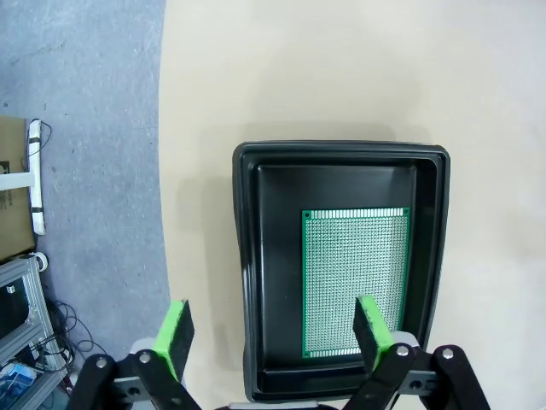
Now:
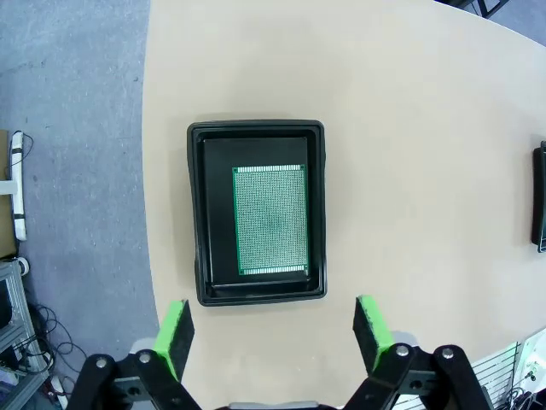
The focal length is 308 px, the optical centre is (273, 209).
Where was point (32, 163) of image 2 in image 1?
[51, 153]
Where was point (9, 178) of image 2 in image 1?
[27, 169]
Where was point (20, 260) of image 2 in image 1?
[38, 255]
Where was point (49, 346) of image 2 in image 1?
[69, 343]
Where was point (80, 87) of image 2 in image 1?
[102, 71]
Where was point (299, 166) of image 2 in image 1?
[401, 211]
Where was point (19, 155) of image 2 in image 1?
[36, 144]
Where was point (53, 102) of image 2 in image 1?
[73, 87]
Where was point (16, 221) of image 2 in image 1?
[34, 215]
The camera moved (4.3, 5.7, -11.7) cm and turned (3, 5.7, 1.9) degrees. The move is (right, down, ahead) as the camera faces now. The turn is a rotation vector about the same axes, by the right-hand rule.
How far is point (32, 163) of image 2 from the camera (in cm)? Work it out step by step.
In image 1: (51, 153)
Lens distortion: too large to triangulate
Depth by eye ~ 105.9 cm
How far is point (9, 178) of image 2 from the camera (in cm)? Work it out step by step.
In image 1: (27, 169)
Lens distortion: too large to triangulate
Depth by eye ~ 103.1 cm
